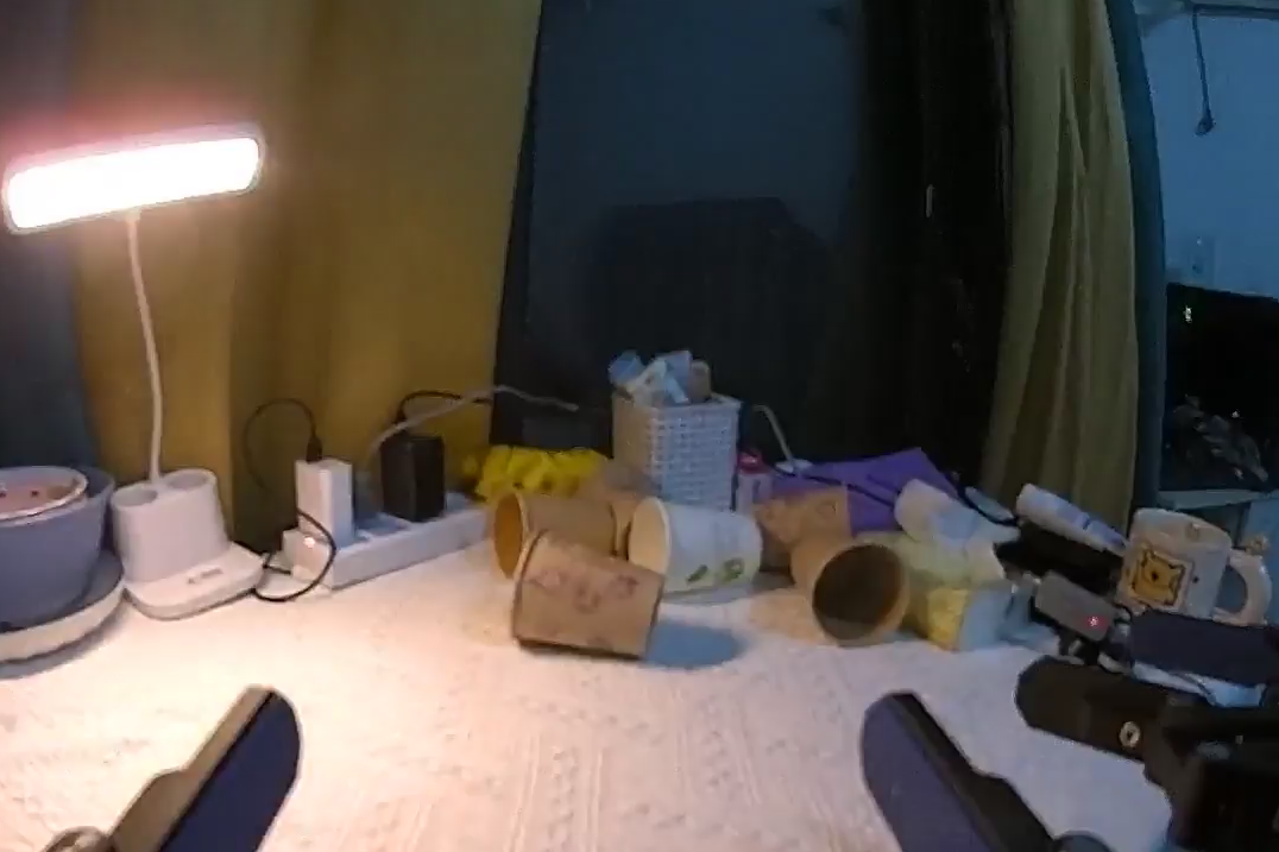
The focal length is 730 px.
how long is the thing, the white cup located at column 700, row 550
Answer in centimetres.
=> 9.9 cm
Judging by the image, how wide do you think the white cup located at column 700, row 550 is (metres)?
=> 0.061 m
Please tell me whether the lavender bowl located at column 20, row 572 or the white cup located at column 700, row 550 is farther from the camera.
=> the white cup
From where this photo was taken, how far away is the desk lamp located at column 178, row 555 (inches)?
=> 18.9 in
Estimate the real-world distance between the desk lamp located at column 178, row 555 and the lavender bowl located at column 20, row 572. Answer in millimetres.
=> 136 mm
